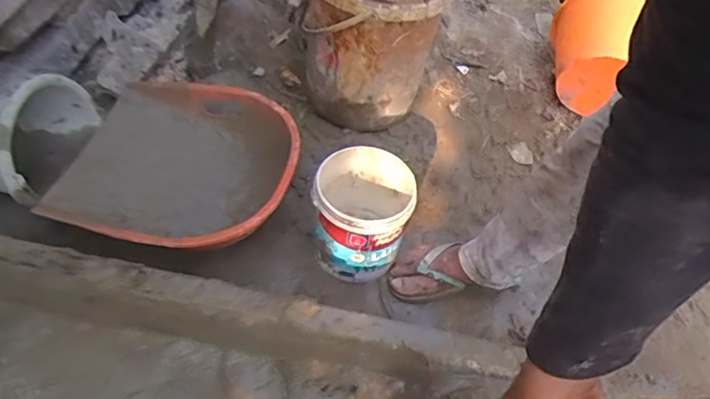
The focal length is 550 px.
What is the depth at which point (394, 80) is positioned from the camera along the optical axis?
3.873 ft

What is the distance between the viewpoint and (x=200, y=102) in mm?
1171

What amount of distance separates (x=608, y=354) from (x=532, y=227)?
1.303ft

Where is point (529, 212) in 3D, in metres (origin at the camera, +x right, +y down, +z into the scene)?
(0.261, 0.019, 0.818)

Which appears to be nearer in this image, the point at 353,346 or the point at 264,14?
the point at 353,346

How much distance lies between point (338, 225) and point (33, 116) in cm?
71.5

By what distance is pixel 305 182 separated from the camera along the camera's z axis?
118.4cm

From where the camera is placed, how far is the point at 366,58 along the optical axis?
1.13m

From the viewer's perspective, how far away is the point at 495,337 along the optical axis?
3.223 ft

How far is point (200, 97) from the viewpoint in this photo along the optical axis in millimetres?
1168

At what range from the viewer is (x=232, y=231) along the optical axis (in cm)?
93.4

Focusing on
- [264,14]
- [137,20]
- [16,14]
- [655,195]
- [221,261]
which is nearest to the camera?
[655,195]

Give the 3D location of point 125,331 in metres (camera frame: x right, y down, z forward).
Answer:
(-0.390, 0.225, 0.930)

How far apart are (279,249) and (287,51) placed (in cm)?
63.7

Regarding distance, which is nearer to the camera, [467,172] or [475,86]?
[467,172]

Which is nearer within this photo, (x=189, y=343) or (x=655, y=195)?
(x=655, y=195)

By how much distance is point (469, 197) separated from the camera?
1.21 metres

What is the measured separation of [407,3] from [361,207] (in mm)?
406

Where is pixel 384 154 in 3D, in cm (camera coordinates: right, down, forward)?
(5.4, -8.1, 98.7)

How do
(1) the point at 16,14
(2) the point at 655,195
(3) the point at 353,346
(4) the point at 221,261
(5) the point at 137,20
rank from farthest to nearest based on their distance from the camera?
1. (5) the point at 137,20
2. (1) the point at 16,14
3. (4) the point at 221,261
4. (3) the point at 353,346
5. (2) the point at 655,195

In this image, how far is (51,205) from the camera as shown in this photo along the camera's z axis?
956 mm

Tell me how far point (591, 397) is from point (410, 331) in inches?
14.88

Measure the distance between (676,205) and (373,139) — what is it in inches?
37.84
